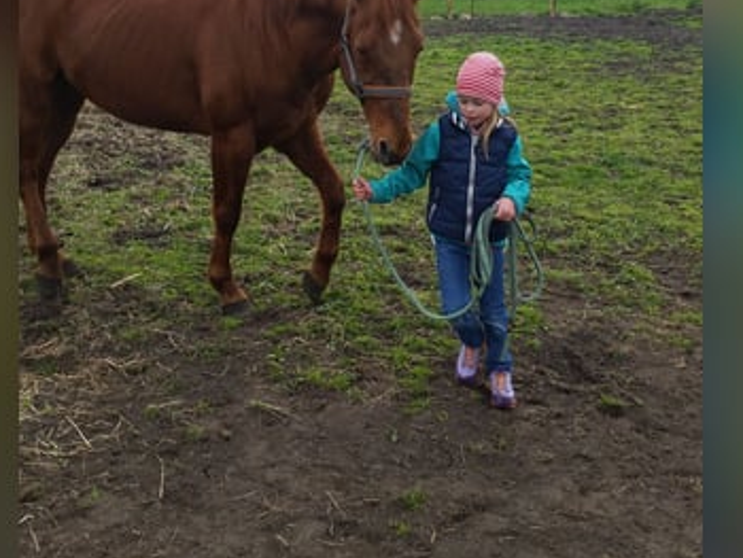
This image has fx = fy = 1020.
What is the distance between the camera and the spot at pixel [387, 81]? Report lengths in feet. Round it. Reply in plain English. The distance between the lens and the spot at pixel [387, 81] is 11 feet.
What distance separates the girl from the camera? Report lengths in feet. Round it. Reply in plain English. The range from the camera to the girl is 11 feet.
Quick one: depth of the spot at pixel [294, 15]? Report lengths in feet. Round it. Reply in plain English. The spot at pixel [294, 15] has a depth from the camera of 13 feet.
